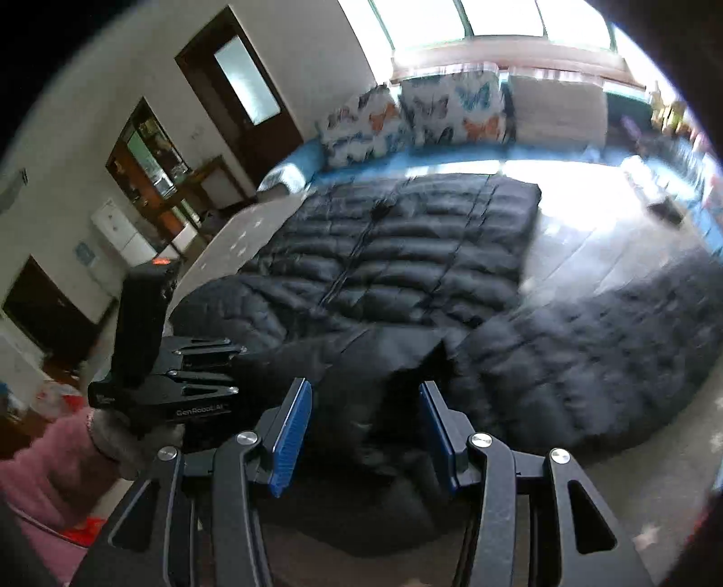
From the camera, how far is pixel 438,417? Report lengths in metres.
about 0.085 meters
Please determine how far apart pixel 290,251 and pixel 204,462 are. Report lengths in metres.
about 0.408 meters
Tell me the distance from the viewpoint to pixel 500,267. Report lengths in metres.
about 0.265 meters
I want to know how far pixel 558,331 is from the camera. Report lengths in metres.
about 0.178 meters
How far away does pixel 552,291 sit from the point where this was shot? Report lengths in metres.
about 0.260 meters
